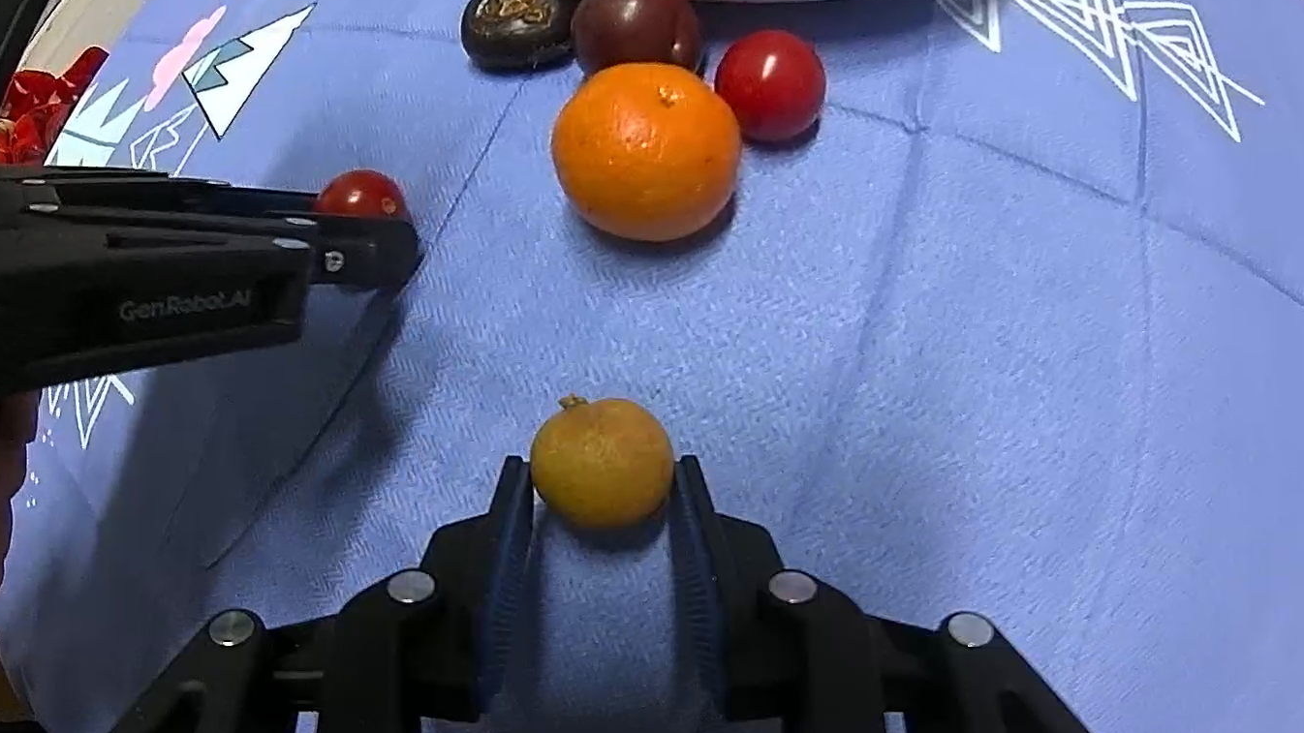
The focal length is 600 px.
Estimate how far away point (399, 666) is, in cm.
5.9
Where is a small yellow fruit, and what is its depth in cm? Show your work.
Location: (599, 458)
Edges: (530, 460), (671, 468)
Span in pixels = sqrt((671 - 530)^2 + (468 - 460)^2) = 141 px
Actual span: about 2.8 cm
Distance = focal length * actual span / span in pixels = 600 * 2.8 / 141 = 11.9 cm
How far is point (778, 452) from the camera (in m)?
0.136
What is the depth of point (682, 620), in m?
0.128
